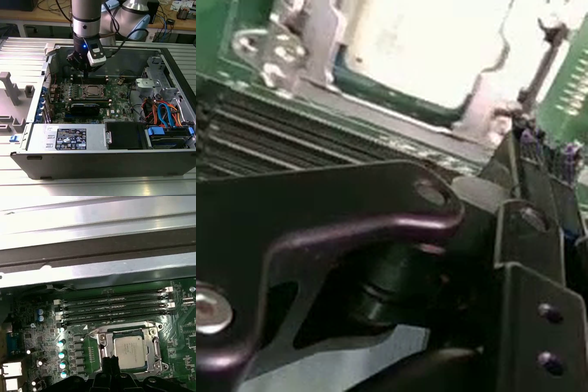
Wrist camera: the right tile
Query: From this vantage point, how far off is the spot at (311, 24), in centimeters?
Result: About 20.4 cm
Query: How far is the spot at (276, 96) located from the spot at (311, 24), in centimeters?
Result: About 3.0 cm
Query: Checking: how far is the spot at (540, 318) from the spot at (358, 224), in centimeters?
Result: About 2.9 cm
Query: Check if the spot at (540, 318) is closer to camera than the spot at (332, 108).
Result: Yep
Query: If you measured straight from the spot at (332, 108) to the spot at (319, 325) with a ruler, what would you get, in centimeters?
Result: About 12.5 cm
Query: What's the distance from my viewpoint to the spot at (502, 63), in centimeters?
Result: About 20.2 cm
